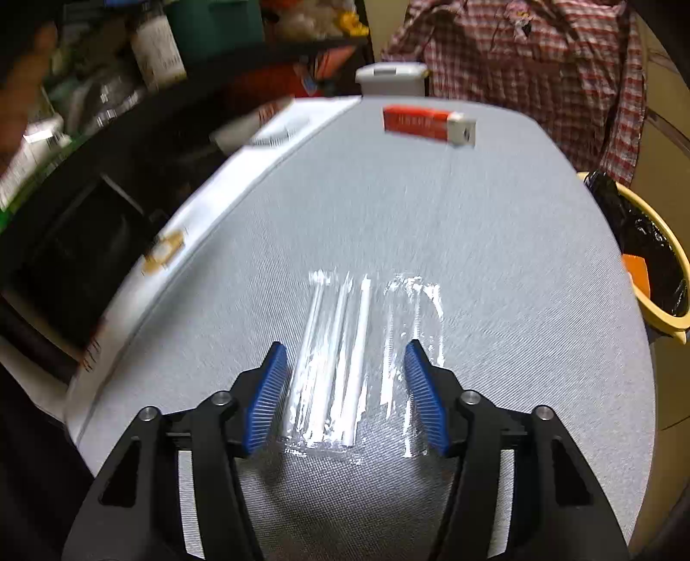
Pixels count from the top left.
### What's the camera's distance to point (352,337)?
Looks like 5.5 inches.

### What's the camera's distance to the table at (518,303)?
Looks like 5.3 inches.

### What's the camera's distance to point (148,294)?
Looks like 7.4 inches.

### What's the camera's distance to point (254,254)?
Looks like 7.7 inches.

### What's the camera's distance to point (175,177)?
Looks like 15.2 inches.

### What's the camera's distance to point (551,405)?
Looks like 3.7 inches.

